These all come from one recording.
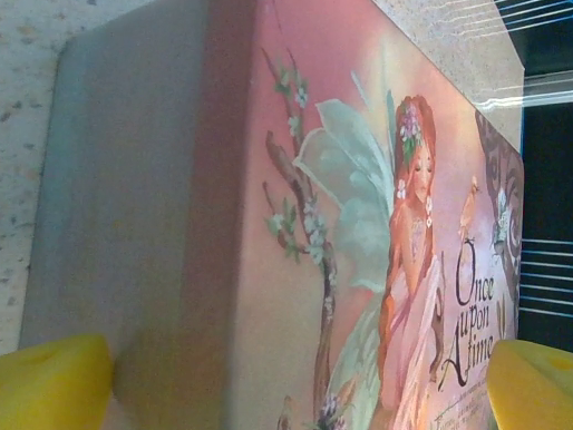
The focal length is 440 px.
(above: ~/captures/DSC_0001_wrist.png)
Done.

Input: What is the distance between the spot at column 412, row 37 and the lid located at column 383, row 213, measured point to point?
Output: 27.3 cm.
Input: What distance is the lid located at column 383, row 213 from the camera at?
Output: 11.0 cm.
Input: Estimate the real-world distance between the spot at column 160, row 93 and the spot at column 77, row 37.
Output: 5.1 cm.
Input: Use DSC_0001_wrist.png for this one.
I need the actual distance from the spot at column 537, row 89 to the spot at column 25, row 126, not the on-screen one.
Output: 78.2 cm.
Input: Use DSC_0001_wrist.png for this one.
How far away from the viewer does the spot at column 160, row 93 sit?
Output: 9.4 cm.
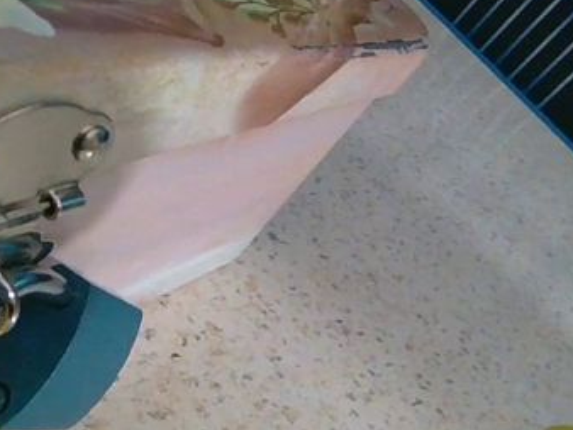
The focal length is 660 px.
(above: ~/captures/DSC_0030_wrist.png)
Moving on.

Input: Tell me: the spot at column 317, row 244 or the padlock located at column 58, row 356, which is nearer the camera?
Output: The padlock located at column 58, row 356.
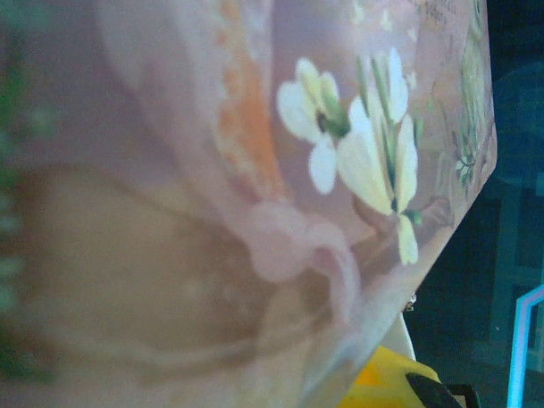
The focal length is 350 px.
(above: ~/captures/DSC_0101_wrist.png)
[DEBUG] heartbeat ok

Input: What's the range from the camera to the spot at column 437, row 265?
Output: 58.0 cm.
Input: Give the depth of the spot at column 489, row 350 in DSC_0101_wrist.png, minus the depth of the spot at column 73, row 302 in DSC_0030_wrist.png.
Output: 46.6 cm.
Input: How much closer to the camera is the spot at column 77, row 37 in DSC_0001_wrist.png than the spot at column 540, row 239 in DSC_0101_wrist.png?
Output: 38.5 cm.
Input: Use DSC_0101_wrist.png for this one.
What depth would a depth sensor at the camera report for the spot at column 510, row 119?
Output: 51.7 cm.
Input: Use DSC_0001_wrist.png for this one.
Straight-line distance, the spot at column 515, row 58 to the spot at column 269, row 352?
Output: 70.6 cm.
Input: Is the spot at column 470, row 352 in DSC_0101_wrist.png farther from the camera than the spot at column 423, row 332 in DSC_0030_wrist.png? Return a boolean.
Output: True
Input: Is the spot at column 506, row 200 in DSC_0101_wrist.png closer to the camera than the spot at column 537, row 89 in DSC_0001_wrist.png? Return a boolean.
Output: True
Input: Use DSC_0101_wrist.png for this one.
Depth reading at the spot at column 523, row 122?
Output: 50.9 cm.
